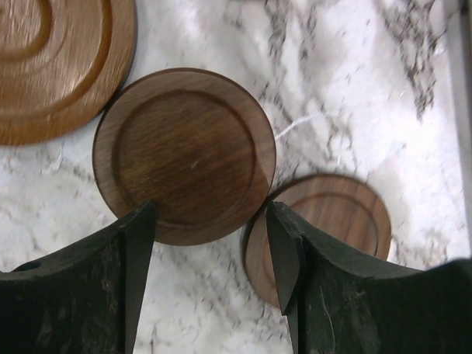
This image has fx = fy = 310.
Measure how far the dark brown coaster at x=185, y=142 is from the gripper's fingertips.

0.033m.

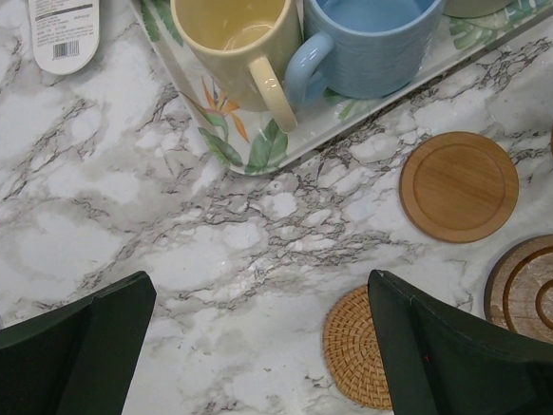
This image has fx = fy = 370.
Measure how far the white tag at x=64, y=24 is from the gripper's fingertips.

0.350m.

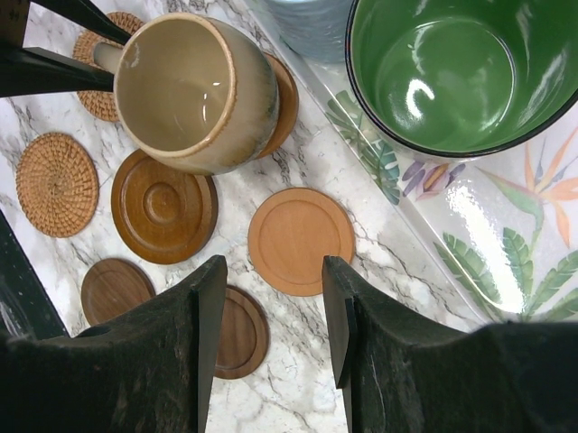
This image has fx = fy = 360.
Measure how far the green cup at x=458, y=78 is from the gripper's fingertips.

0.185m.

